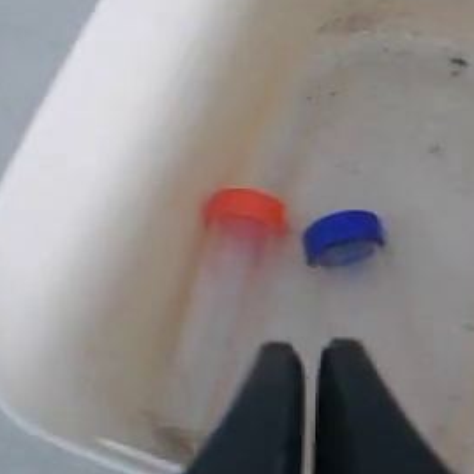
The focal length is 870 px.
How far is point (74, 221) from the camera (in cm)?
30.1
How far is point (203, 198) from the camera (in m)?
0.38
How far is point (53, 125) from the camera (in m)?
0.28
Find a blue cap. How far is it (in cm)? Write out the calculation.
Pixel: (346, 237)
Edge pixels: (305, 248), (383, 228)
Apparent size = √((383 - 305)² + (248 - 228)²) = 81 px
Physical size ≈ 3.4 cm
Distance from the camera = focal length × physical size / apparent size = 870 × 3.4 / 81 = 36.5 cm
